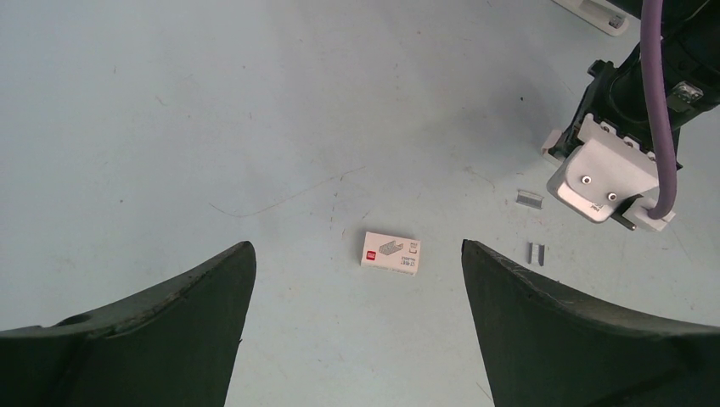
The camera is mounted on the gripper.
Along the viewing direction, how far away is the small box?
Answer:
about 13.8 inches
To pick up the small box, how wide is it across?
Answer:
about 1.3 inches
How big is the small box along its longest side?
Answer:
about 2.1 inches
